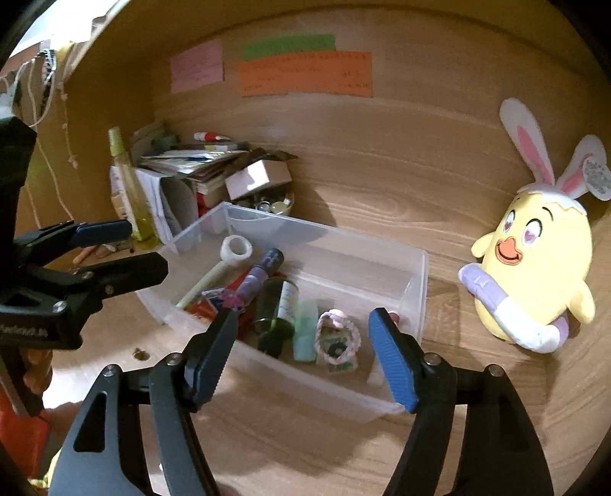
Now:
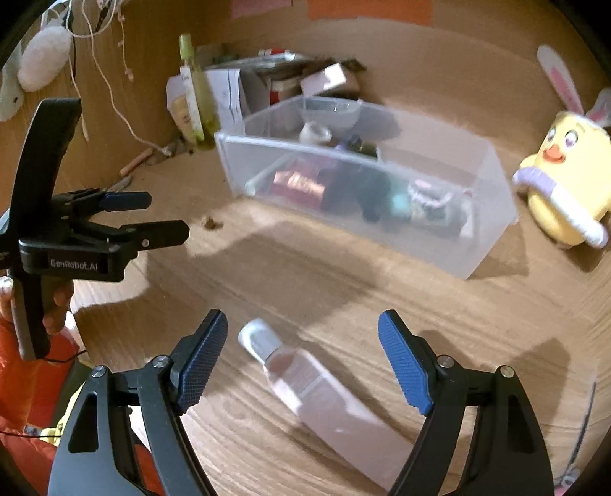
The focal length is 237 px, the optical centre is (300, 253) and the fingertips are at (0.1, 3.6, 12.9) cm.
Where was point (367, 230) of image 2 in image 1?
[272, 370]
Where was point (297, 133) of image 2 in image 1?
[219, 248]
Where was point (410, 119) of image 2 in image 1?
[332, 231]
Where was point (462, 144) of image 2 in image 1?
[390, 255]
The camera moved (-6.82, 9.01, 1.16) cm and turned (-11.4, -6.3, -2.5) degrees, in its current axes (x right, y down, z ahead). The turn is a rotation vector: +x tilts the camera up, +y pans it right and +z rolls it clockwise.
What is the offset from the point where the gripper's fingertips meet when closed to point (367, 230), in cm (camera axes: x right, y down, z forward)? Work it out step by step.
In image 1: (272, 370)
Lens distortion: too large to triangulate
Depth by eye ≈ 19.1 cm
Right of the camera ≈ 5.5 cm
Down from the camera ≈ -2.0 cm
From the fingertips = (right, down, depth) - fingertips = (5.5, -2.0, 19.1) - (0.1, 3.6, 12.9) = (5.4, -5.6, 6.2) cm
Between the fingers? no
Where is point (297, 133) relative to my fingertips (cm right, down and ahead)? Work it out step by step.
In image 1: (219, 248)
Lens distortion: too large to triangulate
Depth by eye ≈ 29.5 cm
Right of the camera ≈ -0.4 cm
Down from the camera ≈ -16.5 cm
From the fingertips = (right, down, depth) - fingertips = (-0.4, -16.5, 29.5) - (0.1, 3.6, 12.9) = (-0.5, -20.1, 16.6) cm
Between the fingers? no
